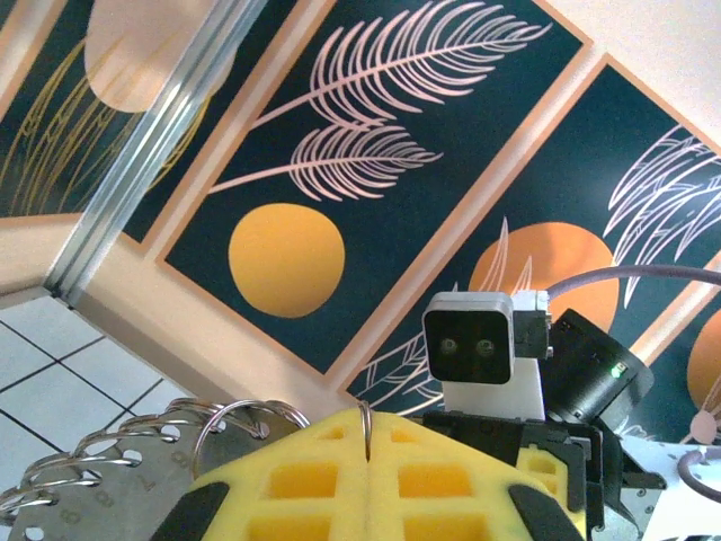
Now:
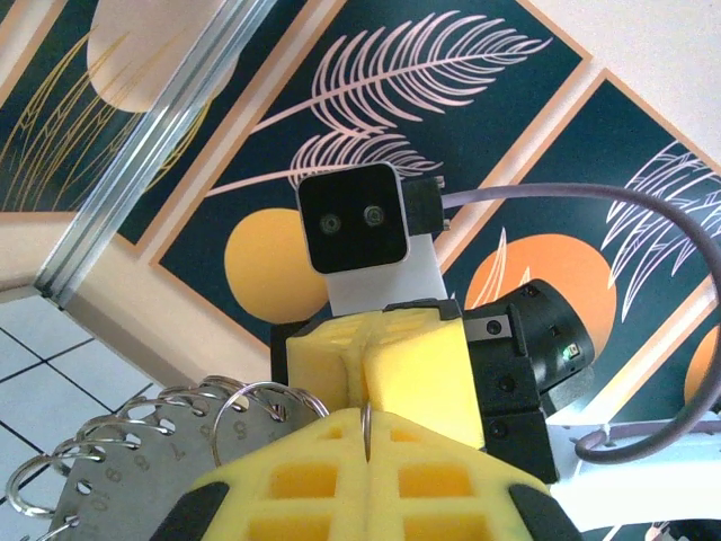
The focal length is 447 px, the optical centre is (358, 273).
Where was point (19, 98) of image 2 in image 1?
[21, 106]
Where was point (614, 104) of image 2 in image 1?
[616, 89]
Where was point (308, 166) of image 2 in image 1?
[308, 160]
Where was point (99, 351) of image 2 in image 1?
[110, 349]
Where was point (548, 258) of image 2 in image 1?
[549, 247]
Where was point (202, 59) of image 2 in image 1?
[199, 56]
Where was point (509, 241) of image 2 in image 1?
[511, 231]
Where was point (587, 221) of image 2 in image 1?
[588, 208]
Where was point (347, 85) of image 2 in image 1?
[345, 77]
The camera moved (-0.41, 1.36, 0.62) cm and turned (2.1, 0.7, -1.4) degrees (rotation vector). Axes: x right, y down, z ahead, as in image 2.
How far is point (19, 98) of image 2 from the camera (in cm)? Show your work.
Same point in image 1: (21, 106)
Lens distortion: small
Corrected for the turn = (21, 106) rotated by (-2.1, -0.7, 1.4) degrees = (21, 115)
Shift in y = 115 - 98 = 17 px
Pixels from centre = 115 - 273 = -158 px
Depth = (focal length * move down - pixels from centre * move ahead) / shift = (447 * 1.36 - (-158) * 0.62) / 17 = (607.92 - (-97.96)) / 17 = 705.88 / 17 = 41.5 cm
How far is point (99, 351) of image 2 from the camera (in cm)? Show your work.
Same point in image 1: (110, 349)
Lens distortion: small
Corrected for the turn = (110, 349) rotated by (-2.1, -0.7, 1.4) degrees = (99, 360)
Shift in y = 360 - 351 = 9 px, too small to triangulate
Estimated depth ≈ 59.3 cm
